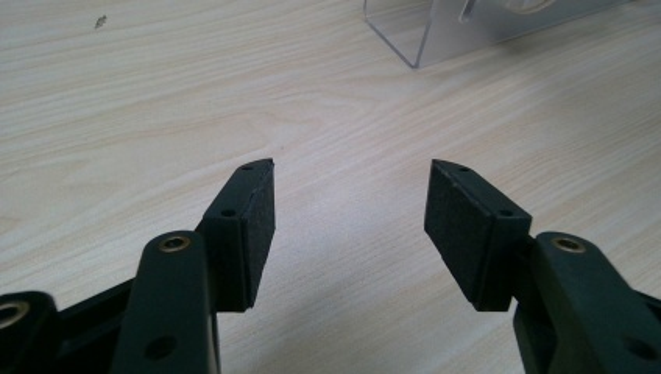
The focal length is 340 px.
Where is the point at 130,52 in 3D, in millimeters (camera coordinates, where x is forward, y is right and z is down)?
(214, -128, -86)

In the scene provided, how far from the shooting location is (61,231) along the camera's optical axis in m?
0.145

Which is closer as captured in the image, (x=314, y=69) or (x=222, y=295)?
(x=222, y=295)

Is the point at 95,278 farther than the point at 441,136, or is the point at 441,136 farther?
the point at 441,136

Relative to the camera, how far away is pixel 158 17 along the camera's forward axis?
0.773 ft

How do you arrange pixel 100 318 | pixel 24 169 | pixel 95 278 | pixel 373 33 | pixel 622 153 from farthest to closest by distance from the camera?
pixel 373 33, pixel 622 153, pixel 24 169, pixel 95 278, pixel 100 318

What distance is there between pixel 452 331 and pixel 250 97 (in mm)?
158

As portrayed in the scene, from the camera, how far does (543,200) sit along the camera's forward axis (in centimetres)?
16.8

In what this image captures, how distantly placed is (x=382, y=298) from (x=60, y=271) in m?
0.131

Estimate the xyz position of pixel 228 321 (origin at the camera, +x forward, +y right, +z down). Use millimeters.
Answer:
(129, -39, 51)

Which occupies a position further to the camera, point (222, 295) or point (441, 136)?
point (441, 136)

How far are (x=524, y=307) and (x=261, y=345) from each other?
0.091 m

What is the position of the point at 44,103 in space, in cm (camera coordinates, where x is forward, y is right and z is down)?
(18.6, -15.8, -4.6)

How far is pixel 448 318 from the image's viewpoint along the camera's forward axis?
0.439ft

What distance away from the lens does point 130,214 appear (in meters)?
0.152

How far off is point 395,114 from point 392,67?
0.043m

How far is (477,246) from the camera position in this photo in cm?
8.0

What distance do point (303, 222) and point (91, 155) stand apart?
113 mm

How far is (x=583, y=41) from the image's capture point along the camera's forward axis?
0.250m

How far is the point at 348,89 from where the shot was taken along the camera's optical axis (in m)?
0.205

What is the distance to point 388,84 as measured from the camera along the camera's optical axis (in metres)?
0.209

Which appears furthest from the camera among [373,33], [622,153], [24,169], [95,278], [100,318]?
[373,33]

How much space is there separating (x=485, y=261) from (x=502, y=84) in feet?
0.578
